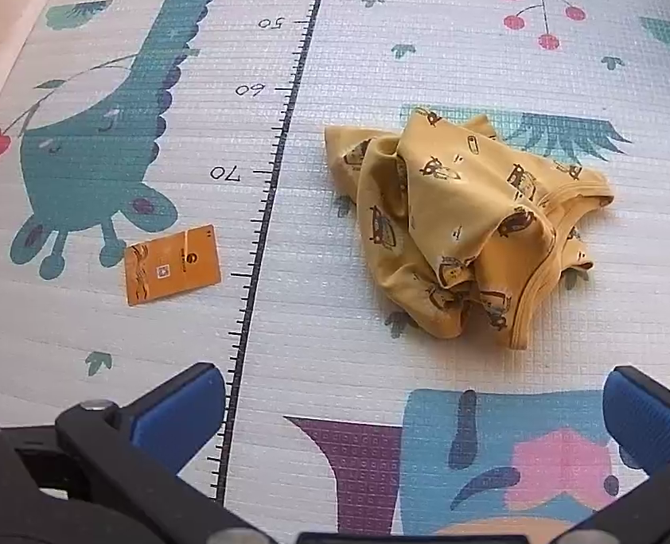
Operator: depth of pixel (509, 369)
Report lengths in inches.
Robot: 17.0
Operator: How far from pixel (469, 327) is pixel (623, 111) in inches?
Robot: 11.2
Operator: In the actual world, pixel (66, 122) is how far from pixel (5, 95) in inches?
Robot: 5.2
Operator: Looking at this photo, is pixel (2, 40) farther from the camera than pixel (623, 111)? (yes/no)
Robot: yes
Operator: Which is the closer of the two, pixel (469, 327) or pixel (5, 95)?
Robot: pixel (469, 327)
Operator: Now find how far pixel (445, 528) is from pixel (509, 369). Report lengths in inches.
Robot: 5.1
